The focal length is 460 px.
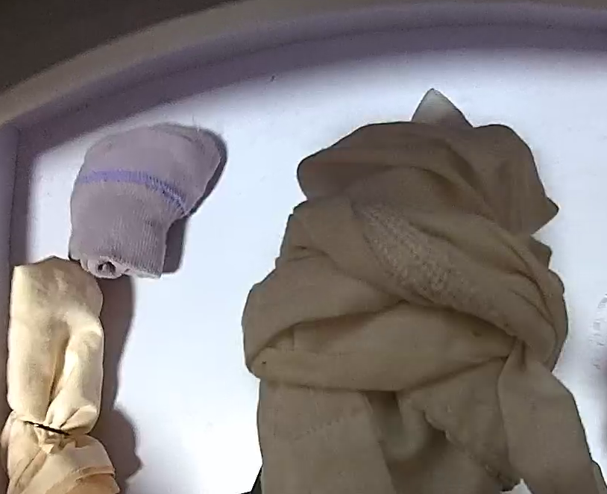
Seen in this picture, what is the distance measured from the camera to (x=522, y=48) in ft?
0.822

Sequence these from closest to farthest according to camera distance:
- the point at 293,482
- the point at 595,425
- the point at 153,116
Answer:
the point at 293,482 < the point at 595,425 < the point at 153,116

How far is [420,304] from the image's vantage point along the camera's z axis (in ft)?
0.266

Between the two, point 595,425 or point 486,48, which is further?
point 486,48

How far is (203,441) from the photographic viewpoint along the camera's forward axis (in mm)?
189

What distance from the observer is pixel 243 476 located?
0.183 m

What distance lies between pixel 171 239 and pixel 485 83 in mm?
191

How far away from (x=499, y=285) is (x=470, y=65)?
21.4 cm

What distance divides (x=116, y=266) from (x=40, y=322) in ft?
0.143

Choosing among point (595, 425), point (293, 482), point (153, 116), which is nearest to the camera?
point (293, 482)

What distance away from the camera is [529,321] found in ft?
0.258

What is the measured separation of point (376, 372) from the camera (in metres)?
0.076

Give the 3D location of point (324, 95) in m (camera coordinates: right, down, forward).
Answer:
(0.009, -0.084, 0.247)

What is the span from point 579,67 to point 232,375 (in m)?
0.275

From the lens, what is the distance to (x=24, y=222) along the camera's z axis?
0.768 ft

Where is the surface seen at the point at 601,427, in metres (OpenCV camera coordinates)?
(0.144, 0.083, 0.177)

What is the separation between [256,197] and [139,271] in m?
0.066

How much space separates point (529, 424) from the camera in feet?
0.234

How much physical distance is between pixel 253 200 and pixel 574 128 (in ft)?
0.606

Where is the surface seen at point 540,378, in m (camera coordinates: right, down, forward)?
(0.045, 0.024, 0.076)

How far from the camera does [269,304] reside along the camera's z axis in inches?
3.40
